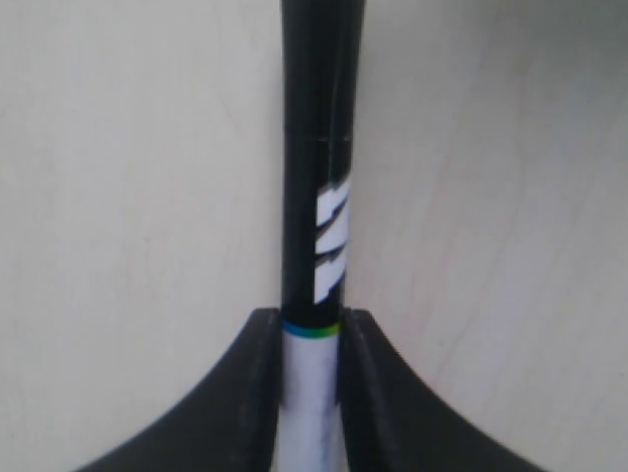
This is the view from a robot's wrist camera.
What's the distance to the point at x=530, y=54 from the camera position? roughly 0.105 meters
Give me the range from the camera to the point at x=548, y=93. roughly 0.107 meters
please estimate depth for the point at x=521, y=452 roughly 0.140 meters
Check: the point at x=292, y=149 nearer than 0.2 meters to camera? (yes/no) yes
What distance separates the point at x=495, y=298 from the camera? roughly 0.125 meters
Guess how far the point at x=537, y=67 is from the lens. roughly 0.106 meters
